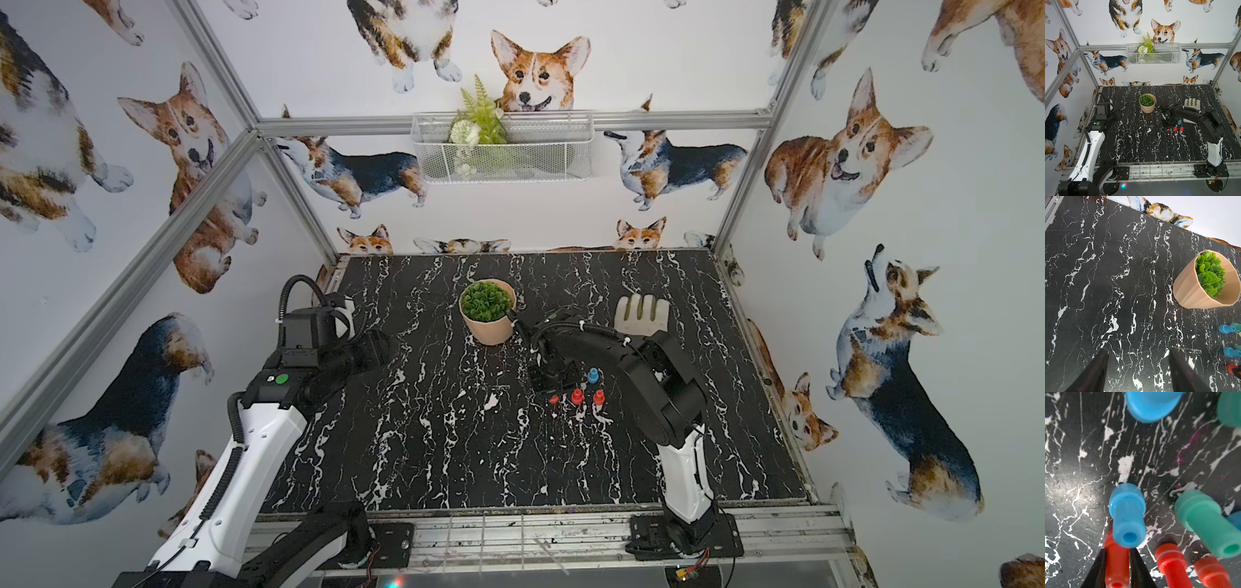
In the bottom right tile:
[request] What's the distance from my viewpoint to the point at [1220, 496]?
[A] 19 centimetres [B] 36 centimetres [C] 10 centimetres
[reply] C
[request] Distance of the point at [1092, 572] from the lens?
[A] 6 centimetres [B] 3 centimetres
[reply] A
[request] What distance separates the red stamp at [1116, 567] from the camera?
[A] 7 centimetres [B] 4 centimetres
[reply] A
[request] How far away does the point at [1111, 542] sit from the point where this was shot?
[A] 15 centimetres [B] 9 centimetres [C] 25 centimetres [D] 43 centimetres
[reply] B
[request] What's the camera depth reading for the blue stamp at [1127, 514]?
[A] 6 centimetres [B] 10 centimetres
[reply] A
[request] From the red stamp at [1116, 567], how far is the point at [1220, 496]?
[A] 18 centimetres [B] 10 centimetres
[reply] B
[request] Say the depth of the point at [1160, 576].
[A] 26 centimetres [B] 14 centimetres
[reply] B
